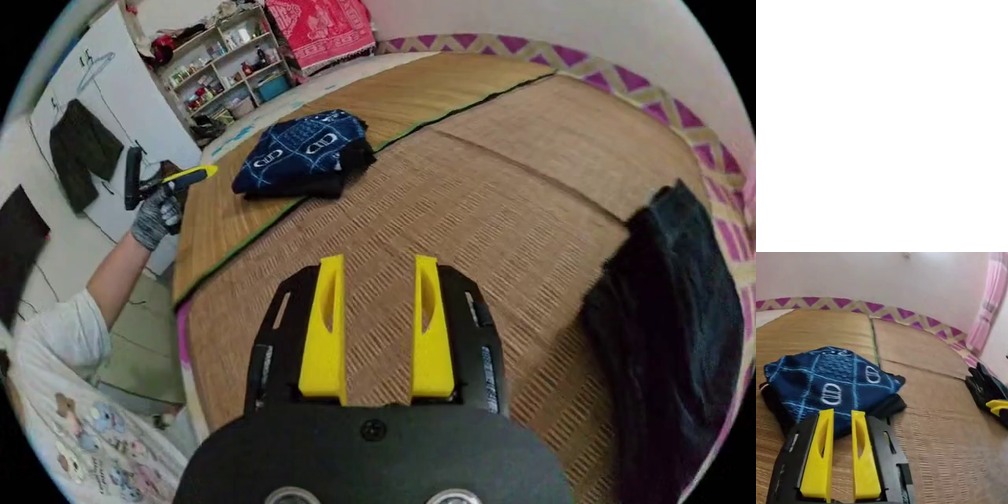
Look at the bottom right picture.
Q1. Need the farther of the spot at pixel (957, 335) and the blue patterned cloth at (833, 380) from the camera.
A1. spot at pixel (957, 335)

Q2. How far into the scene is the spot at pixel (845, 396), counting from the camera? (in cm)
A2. 32.6

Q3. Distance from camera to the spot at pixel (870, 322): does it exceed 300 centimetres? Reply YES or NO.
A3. NO

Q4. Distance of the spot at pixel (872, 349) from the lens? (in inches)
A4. 34.3

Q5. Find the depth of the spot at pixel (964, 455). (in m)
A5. 0.417

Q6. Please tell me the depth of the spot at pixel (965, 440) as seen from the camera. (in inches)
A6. 18.8

